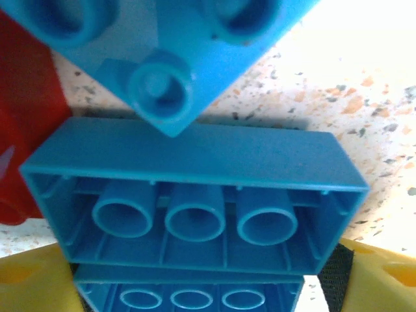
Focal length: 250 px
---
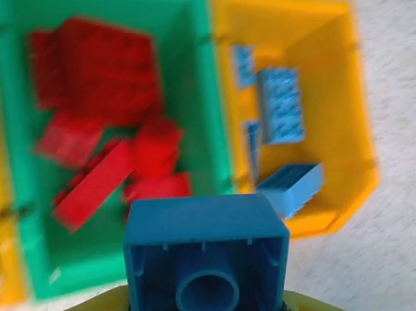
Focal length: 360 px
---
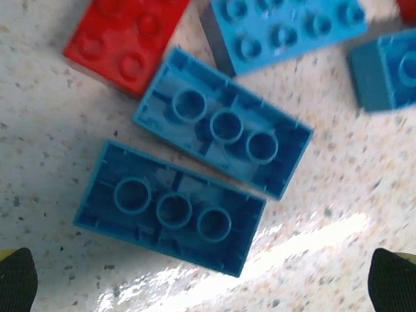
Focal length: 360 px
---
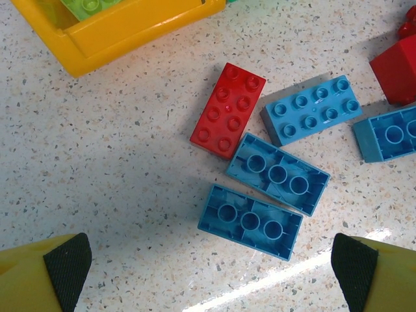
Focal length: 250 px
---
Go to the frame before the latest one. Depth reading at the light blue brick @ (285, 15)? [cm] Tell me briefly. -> 14.2 cm.
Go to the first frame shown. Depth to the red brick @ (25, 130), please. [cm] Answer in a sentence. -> The red brick @ (25, 130) sits about 4.9 cm away.
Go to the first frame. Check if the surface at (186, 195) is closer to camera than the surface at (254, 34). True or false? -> false
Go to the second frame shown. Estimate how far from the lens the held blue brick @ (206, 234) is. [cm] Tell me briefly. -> Estimated at 7.0 cm.
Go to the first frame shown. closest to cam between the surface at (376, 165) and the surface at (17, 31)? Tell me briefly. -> The surface at (17, 31).
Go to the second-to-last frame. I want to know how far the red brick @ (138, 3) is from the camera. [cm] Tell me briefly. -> About 12.9 cm.
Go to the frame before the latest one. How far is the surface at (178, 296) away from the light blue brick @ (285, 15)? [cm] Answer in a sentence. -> My estimate is 12.4 cm.
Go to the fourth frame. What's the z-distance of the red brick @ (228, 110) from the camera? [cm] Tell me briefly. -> Close to 17.8 cm.
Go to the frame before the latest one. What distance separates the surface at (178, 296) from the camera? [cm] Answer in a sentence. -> I'd say 15.4 cm.
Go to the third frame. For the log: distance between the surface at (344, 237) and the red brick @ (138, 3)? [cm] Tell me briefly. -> Close to 13.8 cm.
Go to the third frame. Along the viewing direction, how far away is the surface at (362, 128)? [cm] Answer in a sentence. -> It's 17.3 cm away.
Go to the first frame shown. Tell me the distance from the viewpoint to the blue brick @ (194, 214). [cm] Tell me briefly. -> Roughly 6.1 cm.
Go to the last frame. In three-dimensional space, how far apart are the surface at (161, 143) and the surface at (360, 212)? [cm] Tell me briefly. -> About 16.0 cm.
